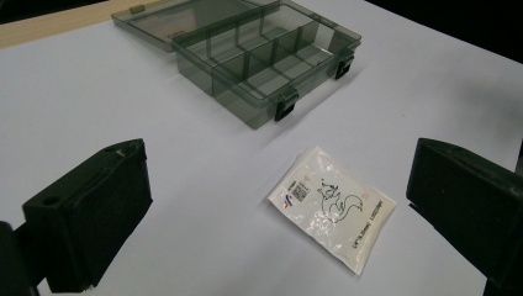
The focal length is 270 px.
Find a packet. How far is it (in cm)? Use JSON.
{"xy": [333, 206], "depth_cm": 22.3}
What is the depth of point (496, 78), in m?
0.41
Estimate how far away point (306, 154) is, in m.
0.26
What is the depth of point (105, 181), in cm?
6.6
